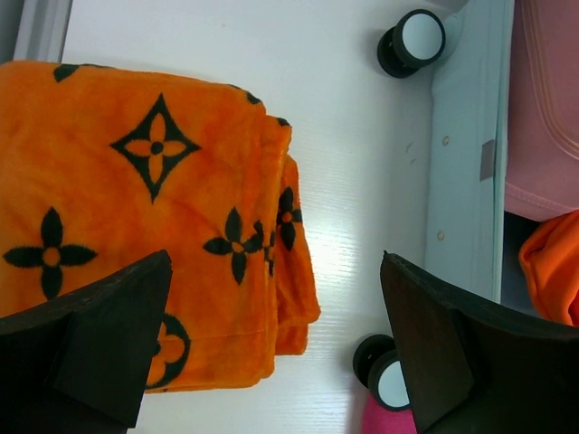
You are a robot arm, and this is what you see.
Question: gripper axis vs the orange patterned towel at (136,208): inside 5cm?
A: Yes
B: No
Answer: B

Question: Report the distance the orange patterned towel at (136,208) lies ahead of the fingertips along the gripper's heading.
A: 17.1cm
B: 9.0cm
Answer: B

